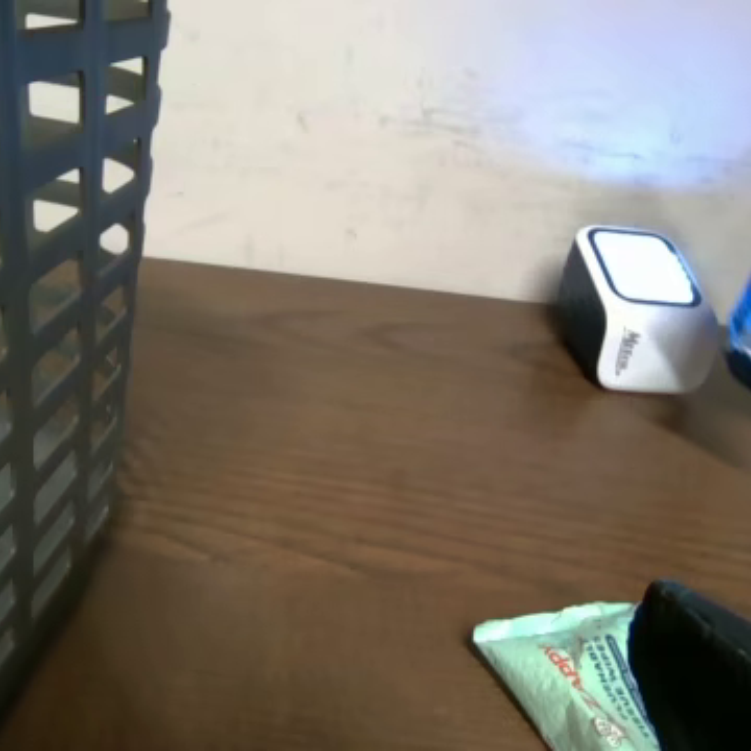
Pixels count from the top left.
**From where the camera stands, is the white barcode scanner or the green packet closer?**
the green packet

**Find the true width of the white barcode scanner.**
117 mm

